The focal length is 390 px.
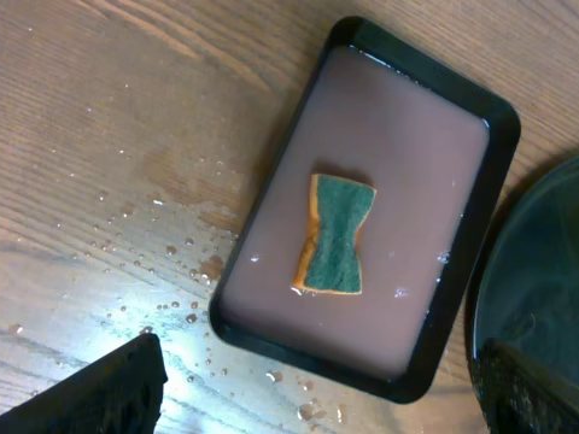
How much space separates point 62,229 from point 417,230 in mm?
286

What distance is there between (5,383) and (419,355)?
1.044ft

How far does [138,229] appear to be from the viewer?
31.0 cm

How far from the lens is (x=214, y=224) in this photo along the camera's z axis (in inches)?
12.58

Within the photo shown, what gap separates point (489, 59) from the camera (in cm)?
36.4

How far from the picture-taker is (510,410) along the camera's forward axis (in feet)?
0.25

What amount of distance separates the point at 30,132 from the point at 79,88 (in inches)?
1.85

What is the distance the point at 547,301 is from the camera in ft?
1.19

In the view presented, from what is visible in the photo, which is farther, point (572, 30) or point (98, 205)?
point (572, 30)

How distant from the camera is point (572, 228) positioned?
1.214 ft

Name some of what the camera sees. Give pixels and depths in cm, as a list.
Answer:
- table (77, 145): 30.5 cm
- brown tray (480, 121): 35.7 cm
- green-and-orange sponge (335, 235): 30.8 cm

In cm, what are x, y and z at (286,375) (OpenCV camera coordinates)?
(-0.2, 13.2, 32.6)

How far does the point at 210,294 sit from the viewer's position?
318 mm

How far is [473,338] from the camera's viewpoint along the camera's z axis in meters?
0.34

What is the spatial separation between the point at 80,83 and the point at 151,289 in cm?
16.6

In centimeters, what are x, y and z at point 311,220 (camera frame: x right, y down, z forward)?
(1.8, 0.2, 31.3)

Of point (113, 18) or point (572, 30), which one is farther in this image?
point (572, 30)
